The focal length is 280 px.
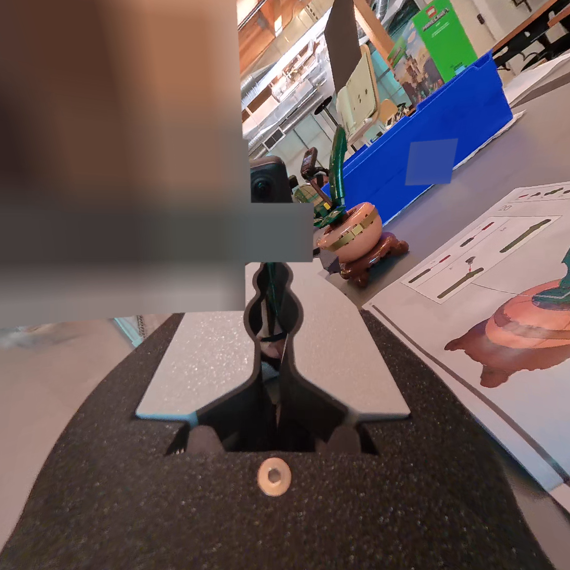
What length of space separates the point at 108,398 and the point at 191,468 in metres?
0.030

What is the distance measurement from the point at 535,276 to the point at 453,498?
170mm

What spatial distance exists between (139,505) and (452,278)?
0.782ft

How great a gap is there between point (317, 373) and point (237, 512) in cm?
3.5

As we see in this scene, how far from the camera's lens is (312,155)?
1.314 ft

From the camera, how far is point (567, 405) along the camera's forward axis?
0.327 ft

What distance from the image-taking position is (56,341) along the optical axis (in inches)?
6.79

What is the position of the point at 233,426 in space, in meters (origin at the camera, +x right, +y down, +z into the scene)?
(-0.014, 0.037, 0.072)

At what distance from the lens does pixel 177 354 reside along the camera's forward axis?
7.7cm

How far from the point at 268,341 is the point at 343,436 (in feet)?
0.391

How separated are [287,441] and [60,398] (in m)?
0.133

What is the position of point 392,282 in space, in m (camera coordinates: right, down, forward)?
(0.110, -0.003, 0.287)

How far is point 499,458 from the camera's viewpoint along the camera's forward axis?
0.109 meters

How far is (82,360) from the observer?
0.576 feet

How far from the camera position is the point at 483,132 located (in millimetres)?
437

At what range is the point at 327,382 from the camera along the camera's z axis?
0.070 metres

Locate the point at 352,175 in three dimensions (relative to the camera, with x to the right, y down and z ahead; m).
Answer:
(0.104, -0.170, 0.433)

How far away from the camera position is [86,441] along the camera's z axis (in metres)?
0.056
